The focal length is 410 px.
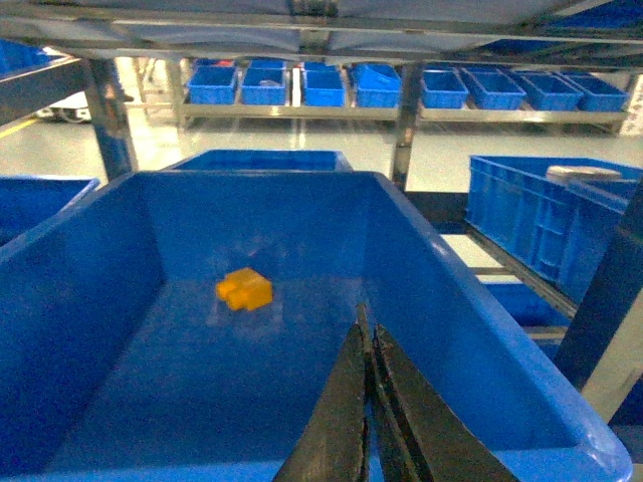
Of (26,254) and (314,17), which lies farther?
(314,17)

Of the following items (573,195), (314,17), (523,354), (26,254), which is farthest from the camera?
(573,195)

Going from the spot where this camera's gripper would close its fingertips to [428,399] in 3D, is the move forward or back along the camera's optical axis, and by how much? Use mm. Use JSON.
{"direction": "back", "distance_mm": 26}

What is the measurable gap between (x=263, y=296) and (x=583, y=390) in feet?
1.256

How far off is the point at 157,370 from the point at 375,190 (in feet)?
1.145

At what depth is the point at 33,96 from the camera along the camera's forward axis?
2.214 feet

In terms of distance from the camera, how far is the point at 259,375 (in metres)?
0.447

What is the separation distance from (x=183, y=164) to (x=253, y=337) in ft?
1.509

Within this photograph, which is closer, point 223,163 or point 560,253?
point 560,253

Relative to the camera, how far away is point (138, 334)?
1.643 feet

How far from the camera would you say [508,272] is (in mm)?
837

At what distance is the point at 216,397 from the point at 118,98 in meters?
0.709

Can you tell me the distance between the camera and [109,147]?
89.4 cm

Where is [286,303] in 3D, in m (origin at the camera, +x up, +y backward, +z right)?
(-0.075, -0.568, -0.060)

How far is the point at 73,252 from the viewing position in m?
0.387

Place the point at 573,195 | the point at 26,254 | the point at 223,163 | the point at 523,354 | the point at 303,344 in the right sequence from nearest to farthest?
the point at 523,354, the point at 26,254, the point at 303,344, the point at 573,195, the point at 223,163

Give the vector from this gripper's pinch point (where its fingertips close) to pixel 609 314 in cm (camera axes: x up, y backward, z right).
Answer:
(-2.1, -17.1, 17.8)

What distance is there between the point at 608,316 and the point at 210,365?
382 millimetres

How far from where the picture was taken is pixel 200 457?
0.358 metres

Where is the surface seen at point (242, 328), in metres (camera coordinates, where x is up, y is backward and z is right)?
(-0.100, -0.518, -0.111)

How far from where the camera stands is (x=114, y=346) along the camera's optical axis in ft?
1.485

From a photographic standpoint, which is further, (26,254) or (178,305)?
(178,305)

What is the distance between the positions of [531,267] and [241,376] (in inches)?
21.16

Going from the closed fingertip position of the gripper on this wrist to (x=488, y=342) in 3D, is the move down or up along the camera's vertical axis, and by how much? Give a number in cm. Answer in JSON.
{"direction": "down", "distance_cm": 3.1}

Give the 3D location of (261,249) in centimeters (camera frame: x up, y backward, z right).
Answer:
(0.1, -61.1, -10.2)

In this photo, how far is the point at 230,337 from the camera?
50.3cm

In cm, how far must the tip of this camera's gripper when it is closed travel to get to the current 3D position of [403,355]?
1.6
